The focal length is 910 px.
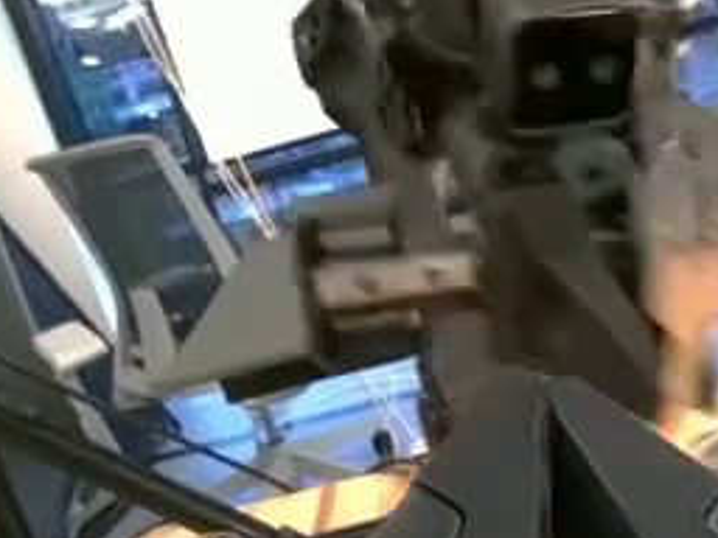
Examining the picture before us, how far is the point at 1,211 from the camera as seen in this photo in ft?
11.18

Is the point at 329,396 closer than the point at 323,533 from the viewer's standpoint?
No

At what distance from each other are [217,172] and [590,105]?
3201 mm

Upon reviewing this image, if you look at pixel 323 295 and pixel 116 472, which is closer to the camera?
pixel 323 295

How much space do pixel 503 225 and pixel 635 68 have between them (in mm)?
68

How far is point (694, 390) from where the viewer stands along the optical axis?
215 millimetres

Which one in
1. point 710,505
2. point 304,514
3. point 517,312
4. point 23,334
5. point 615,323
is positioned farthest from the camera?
point 23,334

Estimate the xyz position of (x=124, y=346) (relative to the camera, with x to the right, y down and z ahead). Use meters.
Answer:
(-0.572, 0.191, 2.353)

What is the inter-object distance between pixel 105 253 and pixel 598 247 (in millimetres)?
2234

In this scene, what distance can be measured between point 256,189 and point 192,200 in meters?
1.29

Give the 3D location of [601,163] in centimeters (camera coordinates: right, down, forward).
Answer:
(7.7, -3.3, 28.1)

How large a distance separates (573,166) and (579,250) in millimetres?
40

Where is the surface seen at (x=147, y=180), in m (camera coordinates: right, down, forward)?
(-0.477, -0.204, 2.158)

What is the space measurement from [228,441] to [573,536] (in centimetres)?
298.3

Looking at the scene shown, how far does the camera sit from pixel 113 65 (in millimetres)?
3614

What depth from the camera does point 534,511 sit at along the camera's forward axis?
0.07 m

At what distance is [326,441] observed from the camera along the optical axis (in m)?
2.78

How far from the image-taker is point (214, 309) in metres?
1.36

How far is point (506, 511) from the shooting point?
0.227 feet

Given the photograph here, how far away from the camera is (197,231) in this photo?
2.17m

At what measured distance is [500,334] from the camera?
27.0cm

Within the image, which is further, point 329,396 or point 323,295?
point 329,396

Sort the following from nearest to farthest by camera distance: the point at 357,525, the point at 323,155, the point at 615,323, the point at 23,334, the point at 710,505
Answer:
the point at 710,505 < the point at 615,323 < the point at 357,525 < the point at 23,334 < the point at 323,155
